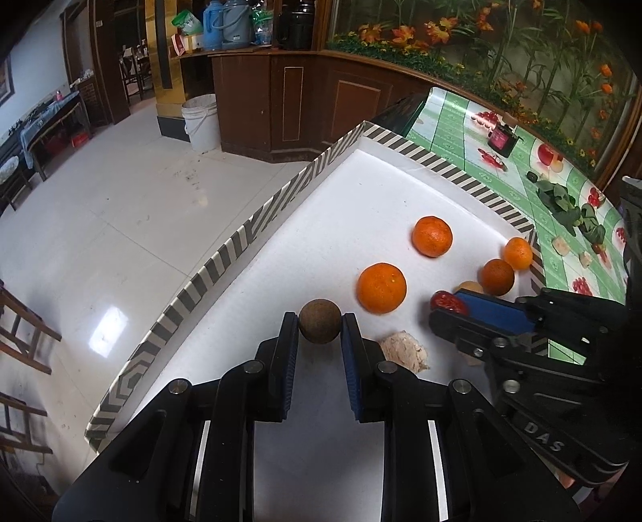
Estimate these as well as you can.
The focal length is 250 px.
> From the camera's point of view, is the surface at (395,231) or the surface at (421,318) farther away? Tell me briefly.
The surface at (395,231) is farther.
